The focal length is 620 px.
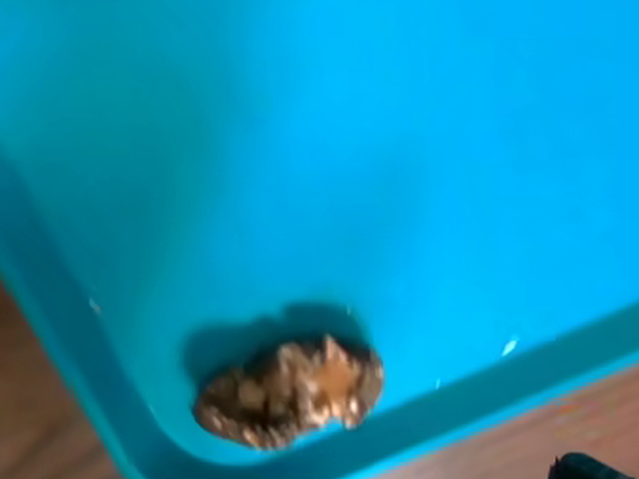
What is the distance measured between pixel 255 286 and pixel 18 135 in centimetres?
9.1

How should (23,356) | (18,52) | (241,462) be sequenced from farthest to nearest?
(241,462) > (23,356) > (18,52)

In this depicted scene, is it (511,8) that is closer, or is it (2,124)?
(2,124)

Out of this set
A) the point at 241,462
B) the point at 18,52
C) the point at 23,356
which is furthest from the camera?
the point at 241,462

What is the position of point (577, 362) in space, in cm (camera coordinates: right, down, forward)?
(9.6, 4.7, 24.2)

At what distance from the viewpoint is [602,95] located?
221 millimetres

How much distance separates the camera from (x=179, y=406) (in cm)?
22.0

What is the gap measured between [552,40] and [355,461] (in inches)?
6.36

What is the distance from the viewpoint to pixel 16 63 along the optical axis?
0.177 meters

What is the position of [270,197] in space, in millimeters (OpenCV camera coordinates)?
(-17, -14, 206)

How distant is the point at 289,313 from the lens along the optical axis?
219 mm

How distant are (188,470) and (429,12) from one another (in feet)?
0.588

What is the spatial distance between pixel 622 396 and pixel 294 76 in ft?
0.615

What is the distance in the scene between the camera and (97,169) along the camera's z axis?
0.626ft

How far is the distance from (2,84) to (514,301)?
7.53 inches

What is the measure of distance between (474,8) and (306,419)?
145 mm

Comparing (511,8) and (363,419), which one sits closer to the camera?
(511,8)

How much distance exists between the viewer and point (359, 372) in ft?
0.697

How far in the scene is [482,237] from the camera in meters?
0.227

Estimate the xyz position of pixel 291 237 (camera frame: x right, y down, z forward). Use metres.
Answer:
(-0.010, -0.001, 0.211)

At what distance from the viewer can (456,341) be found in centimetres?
23.7

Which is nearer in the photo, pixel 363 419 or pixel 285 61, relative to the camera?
pixel 285 61

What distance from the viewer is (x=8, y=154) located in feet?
0.600
